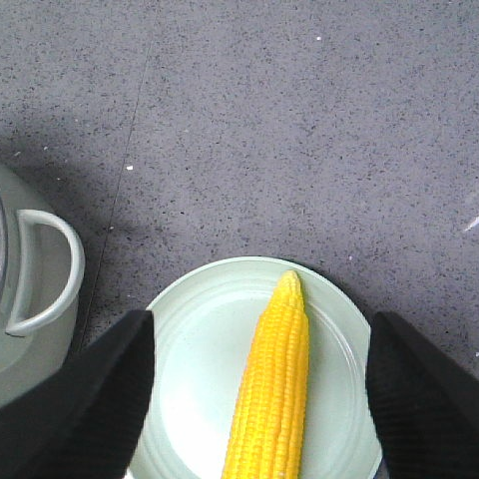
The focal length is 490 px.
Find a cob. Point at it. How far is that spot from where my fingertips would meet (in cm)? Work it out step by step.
Where the fingertips would meet: at (263, 347), depth ~ 12.0 cm
Cob: at (266, 433), depth ~ 32.3 cm
Forward = object depth - fingertip depth = 32.3 - 12.0 = 20.3 cm
Right of the fingertips ~ 0.2 cm
Down from the fingertips ~ 10.6 cm
Distance = sqrt(forward**2 + right**2 + down**2) = sqrt(20.3**2 + 0.2**2 + 10.6**2) = 22.9 cm
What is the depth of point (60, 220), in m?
0.293
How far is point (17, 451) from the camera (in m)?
0.063
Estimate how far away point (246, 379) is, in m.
0.345
